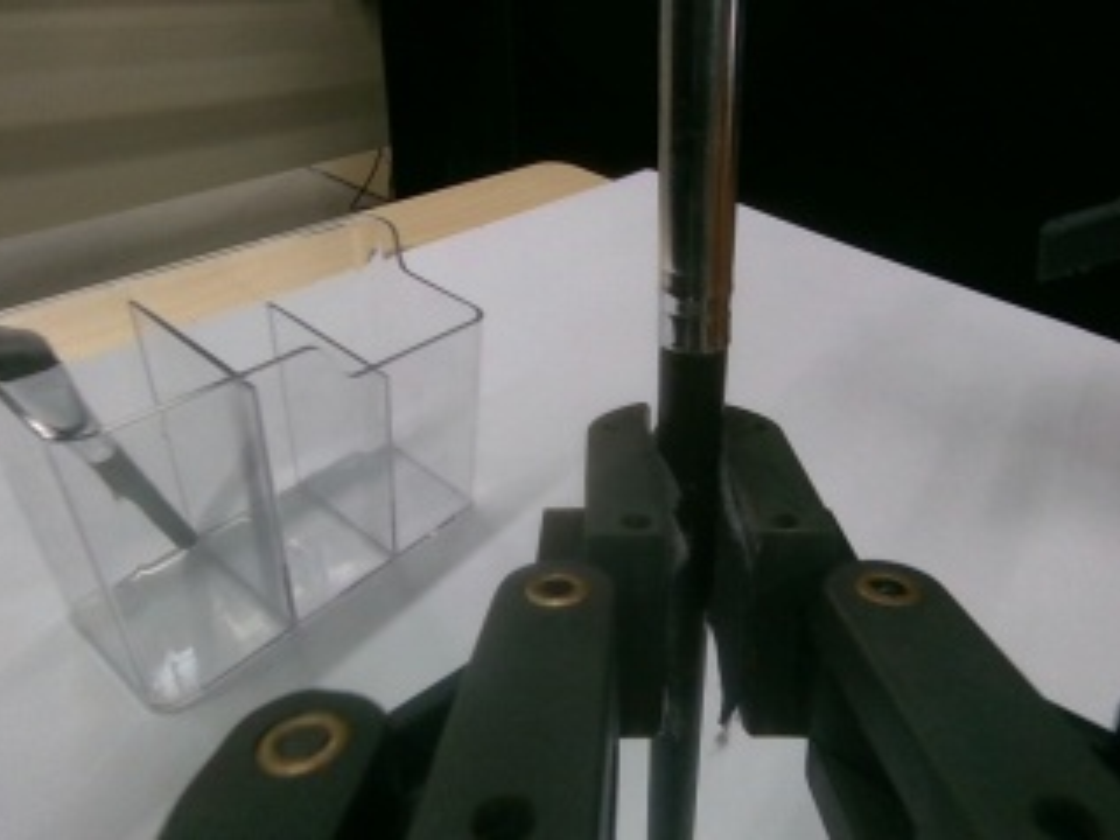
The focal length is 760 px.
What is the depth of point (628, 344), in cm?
41.6
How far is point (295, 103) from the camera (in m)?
1.600
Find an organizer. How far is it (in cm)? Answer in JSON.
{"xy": [267, 467], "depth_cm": 20.1}
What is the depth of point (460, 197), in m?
0.601
